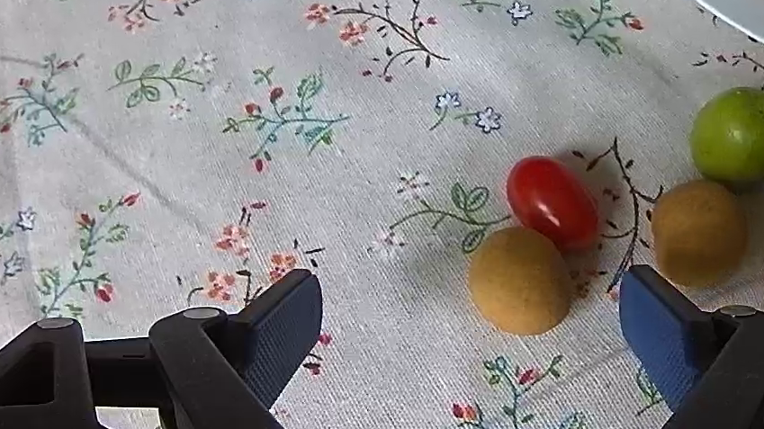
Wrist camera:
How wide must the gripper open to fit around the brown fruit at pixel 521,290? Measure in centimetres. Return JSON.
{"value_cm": 2.6}
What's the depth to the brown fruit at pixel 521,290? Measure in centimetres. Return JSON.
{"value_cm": 16.6}
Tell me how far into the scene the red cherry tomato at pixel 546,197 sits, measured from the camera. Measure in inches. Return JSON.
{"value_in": 7.3}
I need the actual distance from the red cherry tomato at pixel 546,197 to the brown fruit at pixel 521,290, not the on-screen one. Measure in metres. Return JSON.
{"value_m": 0.030}
